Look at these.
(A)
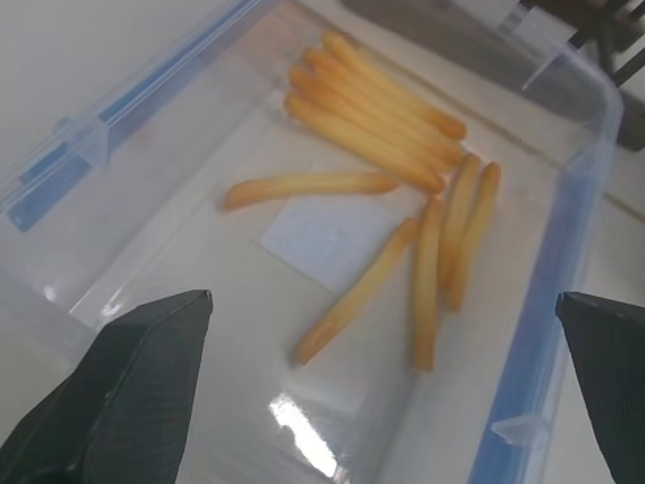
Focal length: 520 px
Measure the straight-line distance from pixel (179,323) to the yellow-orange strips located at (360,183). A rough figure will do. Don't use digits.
Thirteen centimetres.
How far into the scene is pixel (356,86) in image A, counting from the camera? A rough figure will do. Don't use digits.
Twenty-two centimetres.
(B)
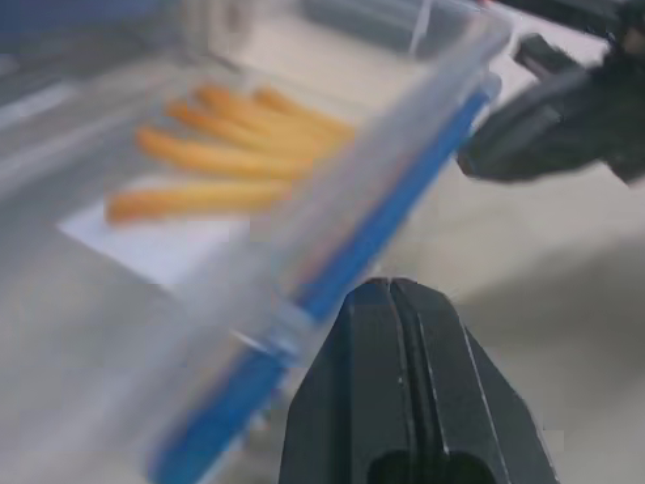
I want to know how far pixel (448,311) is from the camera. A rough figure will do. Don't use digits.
Eight centimetres.
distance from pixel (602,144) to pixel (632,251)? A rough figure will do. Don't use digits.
Nine centimetres.
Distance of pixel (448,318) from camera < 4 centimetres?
Nope.
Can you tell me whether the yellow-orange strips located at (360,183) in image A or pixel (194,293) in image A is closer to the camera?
Pixel (194,293) in image A.
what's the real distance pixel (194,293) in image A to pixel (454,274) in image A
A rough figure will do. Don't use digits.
Twelve centimetres.
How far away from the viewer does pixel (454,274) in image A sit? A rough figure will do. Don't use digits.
Nineteen centimetres.
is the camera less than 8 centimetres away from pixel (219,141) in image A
Nope.
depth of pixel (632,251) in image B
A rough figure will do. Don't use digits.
Twenty-four centimetres.
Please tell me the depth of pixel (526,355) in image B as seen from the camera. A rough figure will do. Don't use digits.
Eighteen centimetres.
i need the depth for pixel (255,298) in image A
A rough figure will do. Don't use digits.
Seventeen centimetres.
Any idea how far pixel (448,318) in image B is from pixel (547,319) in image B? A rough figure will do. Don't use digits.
Fourteen centimetres.
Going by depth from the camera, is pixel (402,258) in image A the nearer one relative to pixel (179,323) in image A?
Nope.
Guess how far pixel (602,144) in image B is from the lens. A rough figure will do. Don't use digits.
Seventeen centimetres.
